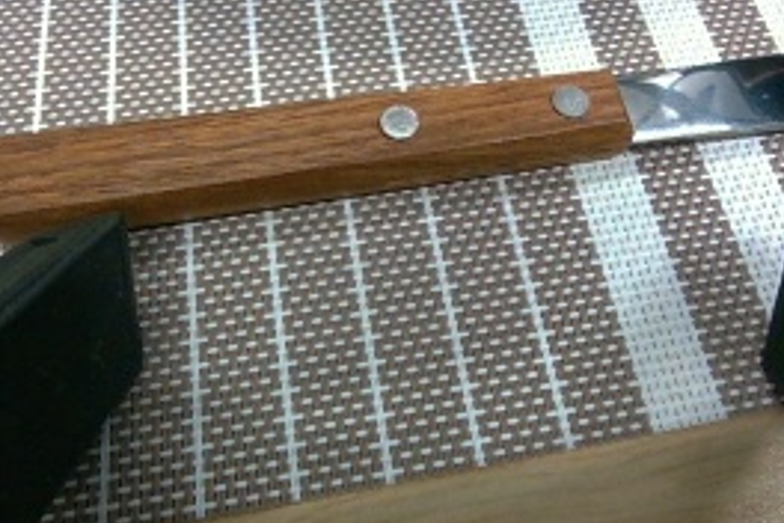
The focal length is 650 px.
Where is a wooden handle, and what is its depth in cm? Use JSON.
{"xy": [253, 158], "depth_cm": 9.6}
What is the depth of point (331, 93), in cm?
11.5
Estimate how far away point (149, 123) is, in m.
0.098
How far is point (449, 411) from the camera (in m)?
0.092
